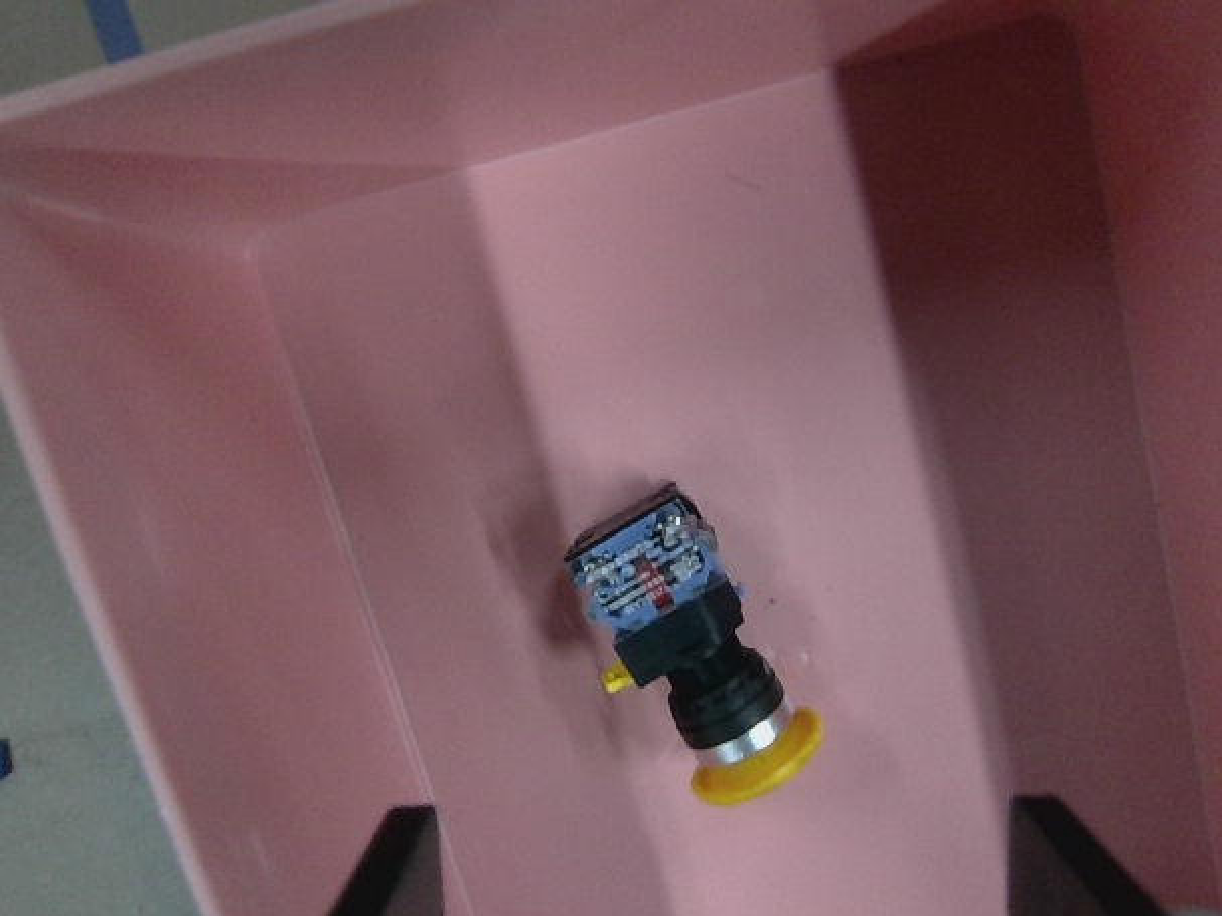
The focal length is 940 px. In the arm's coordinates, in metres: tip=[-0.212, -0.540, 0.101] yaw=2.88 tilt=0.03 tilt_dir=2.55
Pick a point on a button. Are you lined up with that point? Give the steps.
Button: pixel (687, 643)
Where the gripper would land: (690, 684)
Offset right in the picture ≈ -0.001 m
Offset up in the picture ≈ 0.011 m
Picture right, in the arm's axes = (cos(yaw), sin(yaw)) = (cos(2.88), sin(2.88)) = (-0.966, 0.259)
Picture up, in the arm's axes = (-sin(yaw), cos(yaw)) = (-0.259, -0.966)
Move = offset right × picture right + offset up × picture up = -0.001 × (-0.966, 0.259) + 0.011 × (-0.259, -0.966) = (-0.002, -0.011) m
Goal = tip + move = (-0.212, -0.540) + (-0.002, -0.011) = (-0.214, -0.551) m
Length of the move = √((-0.002)² + (-0.011)²) = 0.011 m
Lined up (within 0.02 m)? 0.011 < 0.02, so yes
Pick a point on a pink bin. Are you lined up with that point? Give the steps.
Pink bin: pixel (300, 506)
Where the gripper would land: (690, 684)
Offset right in the picture ≈ -0.097 m
Offset up in the picture ≈ 0.046 m
Picture right, in the arm's axes = (cos(yaw), sin(yaw)) = (cos(2.88), sin(2.88)) = (-0.966, 0.259)
Picture up, in the arm's axes = (-sin(yaw), cos(yaw)) = (-0.259, -0.966)
Move = offset right × picture right + offset up × picture up = -0.097 × (-0.966, 0.259) + 0.046 × (-0.259, -0.966) = (0.082, -0.070) m
Goal = tip + move = (-0.212, -0.540) + (0.082, -0.070) = (-0.130, -0.610) m
Length of the move = √(0.082² + (-0.070)²) = 0.108 m
Lined up (within 0.02 m)? 0.108 ≥ 0.02, so no
